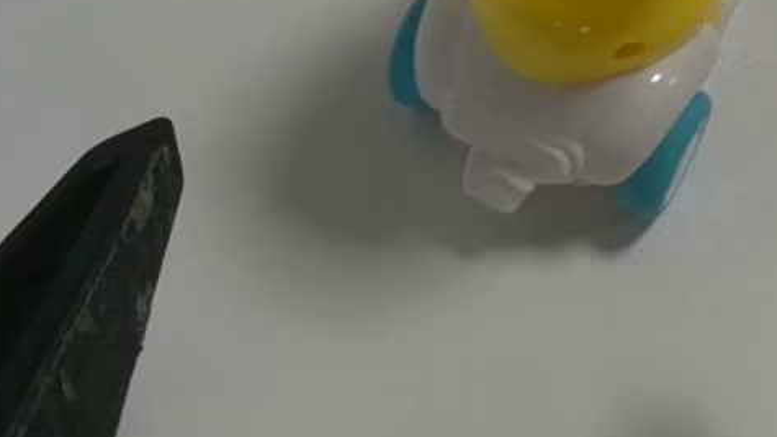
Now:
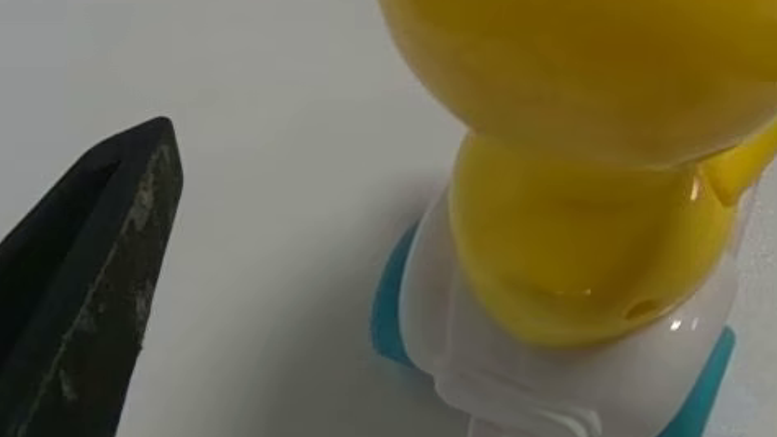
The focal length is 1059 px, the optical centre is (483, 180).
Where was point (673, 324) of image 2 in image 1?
[654, 77]
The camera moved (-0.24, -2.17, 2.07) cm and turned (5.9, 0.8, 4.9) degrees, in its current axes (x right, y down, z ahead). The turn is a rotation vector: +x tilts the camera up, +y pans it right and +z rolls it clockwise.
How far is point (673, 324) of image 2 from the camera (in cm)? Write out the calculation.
Match in image 1: (654, 77)
Lens distortion: small
Without the rotation = (654, 77) rotated by (-5.9, -0.8, -4.9) degrees = (633, 173)
Disparity in y = 173 - 324 = -151 px
Pixels from centre = 173 - 180 = -7 px
Depth = (focal length · move down - pixels from centre · move ahead) / disparity = (1059 · (-2.17) - (-7) · 2.07) / (-151) = (-2298.03 - (-14.49)) / (-151) = -2283.54 / (-151) = 15.1 cm
